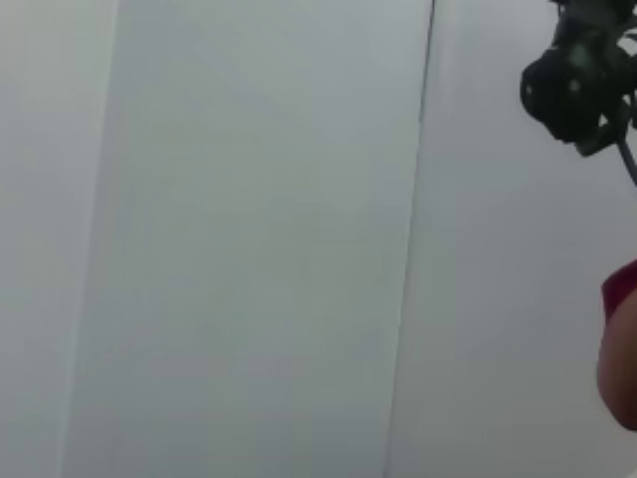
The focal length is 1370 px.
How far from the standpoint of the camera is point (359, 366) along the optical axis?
55.65 inches

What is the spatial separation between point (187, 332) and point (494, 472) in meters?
0.339

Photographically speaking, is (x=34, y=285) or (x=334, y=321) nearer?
(x=34, y=285)

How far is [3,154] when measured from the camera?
0.824m

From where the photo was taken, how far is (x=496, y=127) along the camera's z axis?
146.9cm

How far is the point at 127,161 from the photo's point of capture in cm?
140.2

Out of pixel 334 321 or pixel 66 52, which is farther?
pixel 334 321

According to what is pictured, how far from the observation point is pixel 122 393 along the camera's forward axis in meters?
1.370

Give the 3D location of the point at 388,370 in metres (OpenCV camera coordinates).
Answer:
(0.071, 0.135, 1.417)

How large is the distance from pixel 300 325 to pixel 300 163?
6.66 inches

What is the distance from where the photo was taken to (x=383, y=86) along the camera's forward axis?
1.461 m

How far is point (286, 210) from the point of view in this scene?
142.3 centimetres

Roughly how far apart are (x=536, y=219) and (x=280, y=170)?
0.269 metres

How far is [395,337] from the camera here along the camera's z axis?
1423 mm

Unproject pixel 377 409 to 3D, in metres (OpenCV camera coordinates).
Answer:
(0.059, 0.173, 1.410)

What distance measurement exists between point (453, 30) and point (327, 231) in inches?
10.02

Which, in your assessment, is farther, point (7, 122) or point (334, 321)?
point (334, 321)

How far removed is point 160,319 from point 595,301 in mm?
444

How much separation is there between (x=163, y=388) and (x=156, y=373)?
17 mm

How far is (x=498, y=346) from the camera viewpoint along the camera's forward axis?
1435 mm

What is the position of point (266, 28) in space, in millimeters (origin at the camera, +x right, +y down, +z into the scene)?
(-55, -222, 1452)
